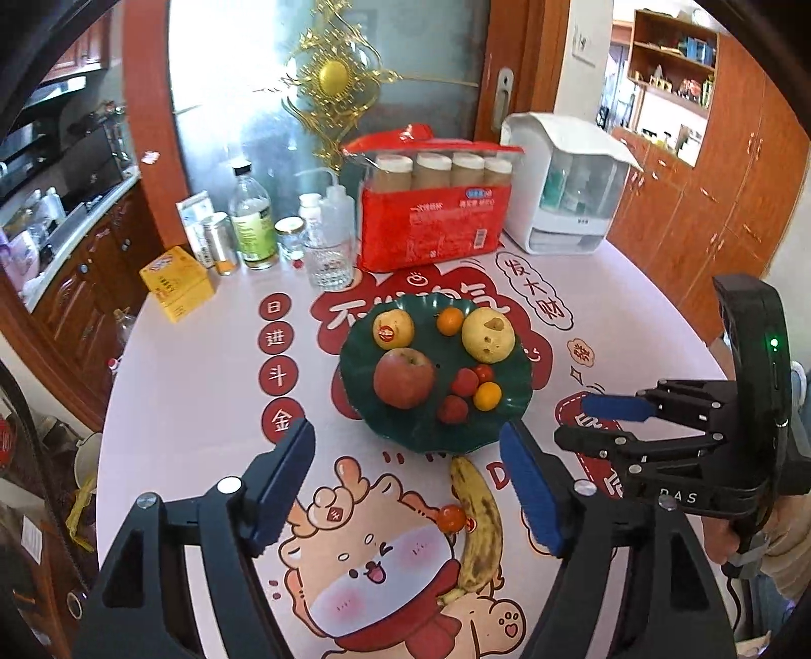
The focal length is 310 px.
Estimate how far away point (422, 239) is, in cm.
49.1
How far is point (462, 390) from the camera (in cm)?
34.5
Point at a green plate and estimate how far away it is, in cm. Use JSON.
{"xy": [415, 429], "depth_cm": 33.3}
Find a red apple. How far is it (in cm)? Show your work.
Position in the image: (404, 371)
Edges: (392, 406), (415, 349)
Size in pixels = √((415 - 392)² + (406 - 349)²) = 61 px
Real size ≈ 6.6 cm
Depth = focal length · real size / size in pixels = 310 · 6.6 / 61 = 33.5 cm
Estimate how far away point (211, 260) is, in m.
0.50
